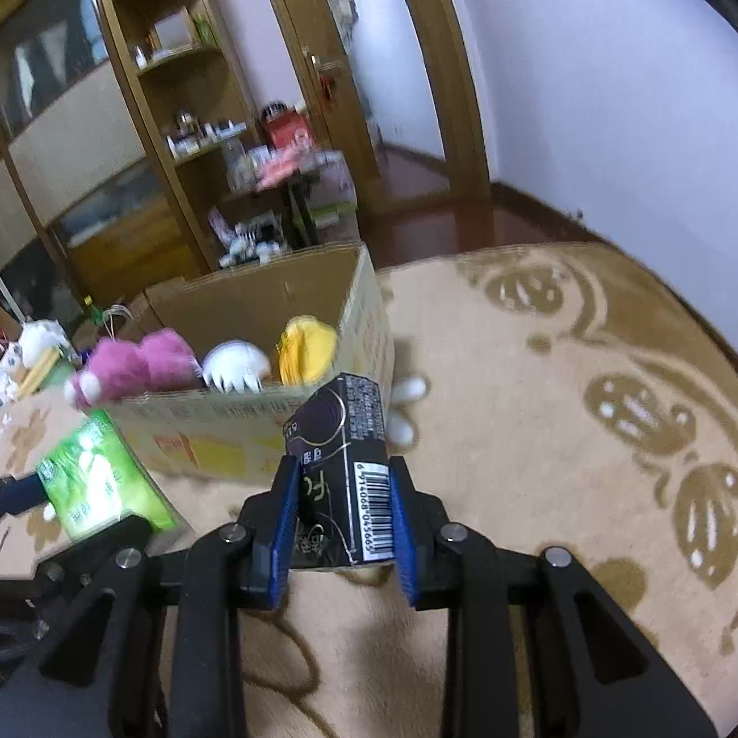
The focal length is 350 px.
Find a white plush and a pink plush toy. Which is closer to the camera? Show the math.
White plush: pixel (237, 364), depth ≈ 26.7 cm
Pink plush toy: pixel (134, 364), depth ≈ 22.2 cm
Comparison: 22.2 < 26.7
Closer: pink plush toy
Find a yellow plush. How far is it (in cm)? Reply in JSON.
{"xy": [307, 352], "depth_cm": 23.0}
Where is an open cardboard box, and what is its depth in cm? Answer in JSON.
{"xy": [254, 432], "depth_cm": 20.1}
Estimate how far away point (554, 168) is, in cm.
115.7
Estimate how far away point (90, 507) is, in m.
0.122
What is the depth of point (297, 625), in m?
0.176
